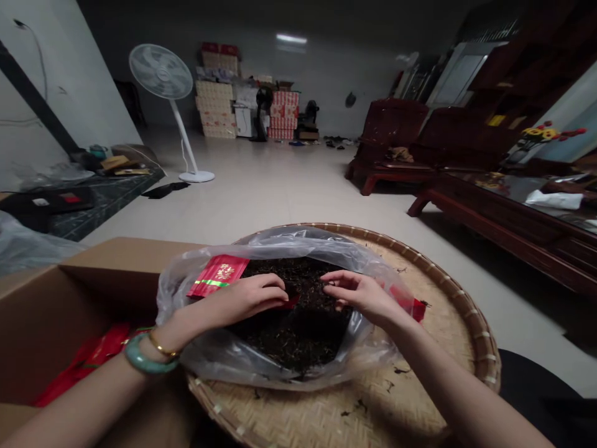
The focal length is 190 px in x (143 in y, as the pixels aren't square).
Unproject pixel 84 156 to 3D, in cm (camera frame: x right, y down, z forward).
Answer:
(-176.9, -73.6, 161.4)

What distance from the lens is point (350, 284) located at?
32.6cm

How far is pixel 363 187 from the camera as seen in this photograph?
82.08 inches

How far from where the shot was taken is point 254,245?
422 millimetres

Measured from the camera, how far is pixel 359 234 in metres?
0.727

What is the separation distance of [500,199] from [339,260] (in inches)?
56.54

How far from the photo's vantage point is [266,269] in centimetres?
44.2

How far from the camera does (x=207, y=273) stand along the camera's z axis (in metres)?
0.408

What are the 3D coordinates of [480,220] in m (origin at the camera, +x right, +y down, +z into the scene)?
(1.155, -0.025, 1.215)

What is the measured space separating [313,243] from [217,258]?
22.3 cm

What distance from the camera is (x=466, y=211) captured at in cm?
127.0

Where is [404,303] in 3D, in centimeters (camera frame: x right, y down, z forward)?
(22.8, 22.8, 41.6)

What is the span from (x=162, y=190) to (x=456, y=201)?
2.388m

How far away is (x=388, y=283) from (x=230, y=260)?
1.188 feet

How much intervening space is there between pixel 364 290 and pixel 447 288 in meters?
0.404

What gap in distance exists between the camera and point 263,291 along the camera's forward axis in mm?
268

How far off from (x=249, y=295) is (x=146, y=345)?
0.133m

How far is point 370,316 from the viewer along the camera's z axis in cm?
28.0
